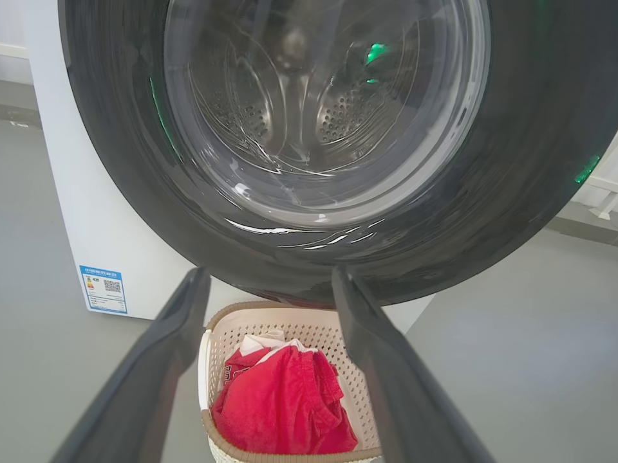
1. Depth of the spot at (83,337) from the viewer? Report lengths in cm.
44.9 cm
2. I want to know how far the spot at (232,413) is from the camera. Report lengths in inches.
14.5 in
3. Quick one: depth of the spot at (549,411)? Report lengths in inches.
25.2 in
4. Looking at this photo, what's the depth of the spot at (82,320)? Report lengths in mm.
468 mm
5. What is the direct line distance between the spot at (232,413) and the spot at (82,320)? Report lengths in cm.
30.0 cm
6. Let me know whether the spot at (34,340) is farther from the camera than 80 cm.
no
